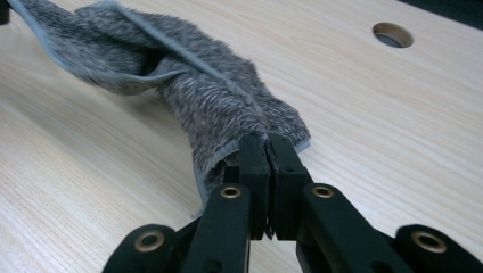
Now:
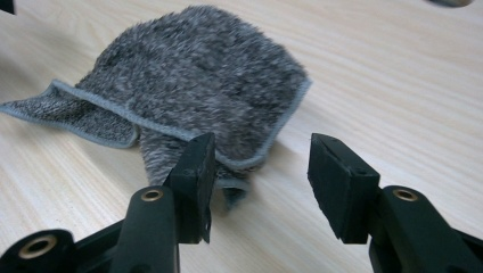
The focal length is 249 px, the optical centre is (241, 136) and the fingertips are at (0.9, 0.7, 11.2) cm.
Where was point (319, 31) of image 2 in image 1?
[288, 63]
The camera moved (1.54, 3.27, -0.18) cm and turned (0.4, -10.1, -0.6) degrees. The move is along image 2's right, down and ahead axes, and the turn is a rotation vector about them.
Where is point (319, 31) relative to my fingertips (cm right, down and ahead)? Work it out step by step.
Same point in image 1: (288, 63)
Lens distortion: small
Corrected for the turn = (288, 63) rotated by (-0.4, 10.1, 0.6) degrees = (336, 62)
Disparity in y = 62 − 31 = 31 px
Pixels from centre = 62 − 136 = -74 px
Depth = (focal length × move down − pixels from centre × move ahead) / disparity = (249 × 3.27 − (-74) × (-0.18)) / 31 = (814.23 − 13.32) / 31 = 800.91 / 31 = 25.8 cm
Right of the camera ≈ 8.2 cm
Down from the camera ≈ -11.0 cm
From the fingertips = (right, down, depth) − fingertips = (8.2, -11.0, 25.8) − (0.9, 0.7, 11.2) = (7.3, -11.7, 14.6) cm
Between the fingers? no
